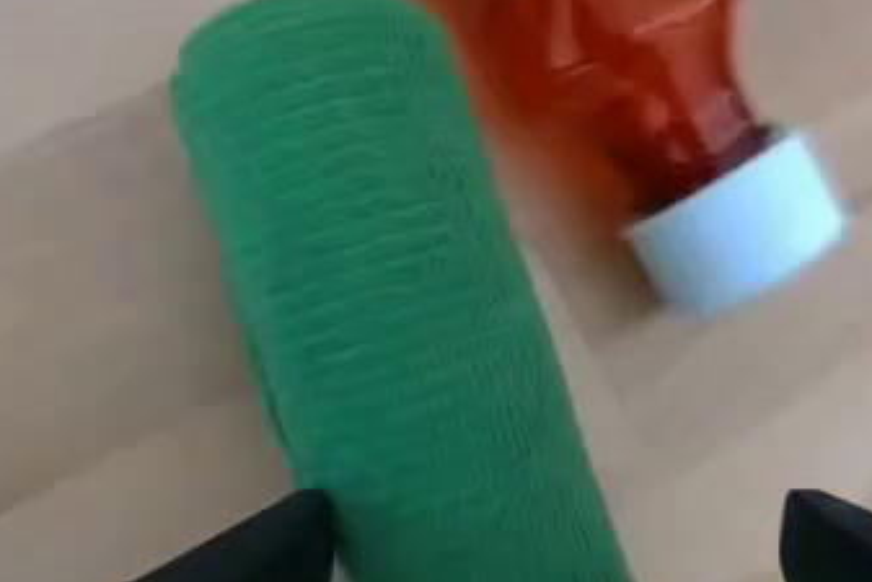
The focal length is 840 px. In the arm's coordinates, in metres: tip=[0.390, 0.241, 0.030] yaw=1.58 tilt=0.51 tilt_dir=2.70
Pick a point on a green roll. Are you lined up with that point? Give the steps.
Green roll: at (415, 402)
Going straight down, the gripper lands at: (554, 522)
Offset right in the image: about -0.019 m
Offset up in the image: about 0.015 m
Image right, in the arm's axes = (cos(yaw), sin(yaw)) = (cos(1.58), sin(1.58)) = (-0.009, 1.000)
Image up, in the arm's axes = (-sin(yaw), cos(yaw)) = (-1.000, -0.009)
Move = offset right * image right + offset up * image up = -0.019 * (-0.009, 1.000) + 0.015 * (-1.000, -0.009) = (-0.015, -0.019) m
Target = tip + move = (0.390, 0.241) + (-0.015, -0.019) = (0.375, 0.222) m
Length of the move = sqrt((-0.015)^2 + (-0.019)^2) = 0.024 m
Lined up (within 0.02 m)? 0.024 >= 0.02, so no
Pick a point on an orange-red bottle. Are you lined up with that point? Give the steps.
Orange-red bottle: at (637, 53)
Going straight down, the gripper lands at: (554, 522)
Offset right in the image: about 0.014 m
Offset up in the image: about 0.066 m
Image right, in the arm's axes = (cos(yaw), sin(yaw)) = (cos(1.58), sin(1.58)) = (-0.009, 1.000)
Image up, in the arm's axes = (-sin(yaw), cos(yaw)) = (-1.000, -0.009)
Move = offset right * image right + offset up * image up = 0.014 * (-0.009, 1.000) + 0.066 * (-1.000, -0.009) = (-0.066, 0.013) m
Target = tip + move = (0.390, 0.241) + (-0.066, 0.013) = (0.324, 0.254) m
Length of the move = sqrt((-0.066)^2 + 0.013^2) = 0.067 m
Lined up (within 0.02 m)? 0.067 >= 0.02, so no
